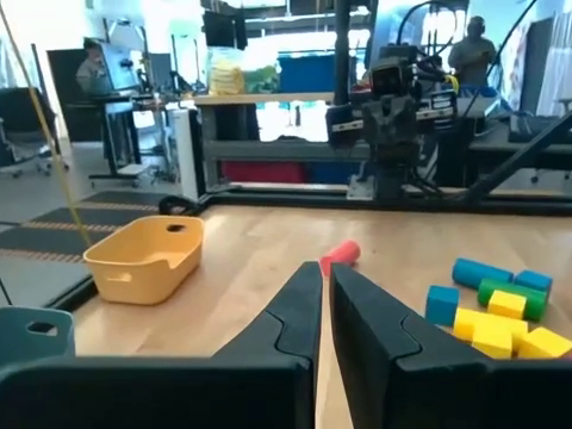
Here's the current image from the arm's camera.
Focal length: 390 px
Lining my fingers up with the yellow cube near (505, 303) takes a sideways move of 202 millimetres to the right.
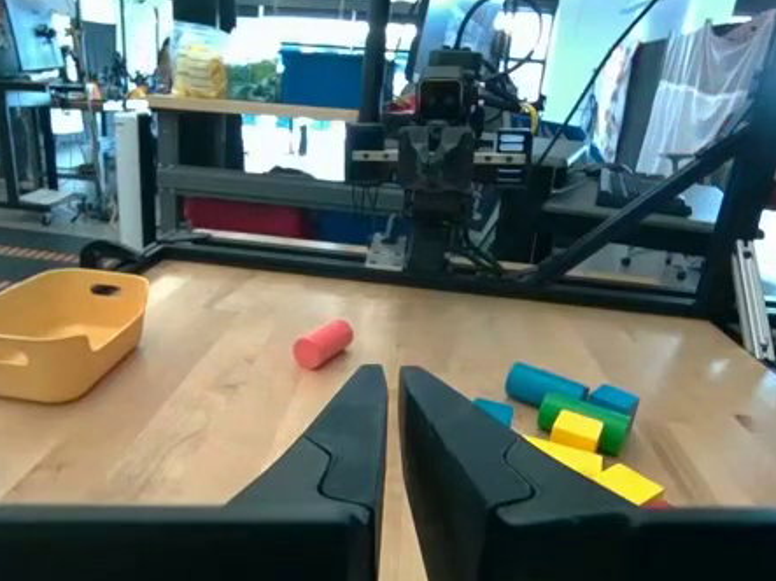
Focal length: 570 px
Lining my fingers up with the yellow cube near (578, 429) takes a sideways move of 157 millimetres to the right.
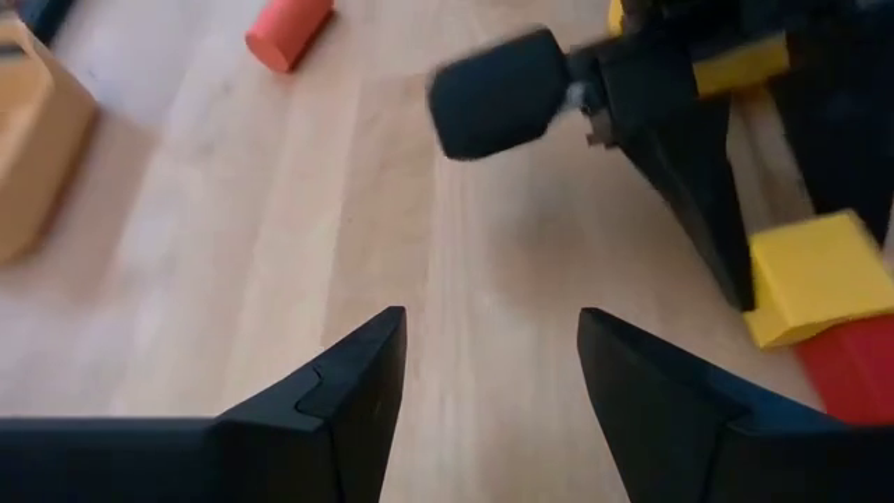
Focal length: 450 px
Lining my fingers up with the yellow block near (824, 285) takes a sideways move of 96 millimetres to the right.
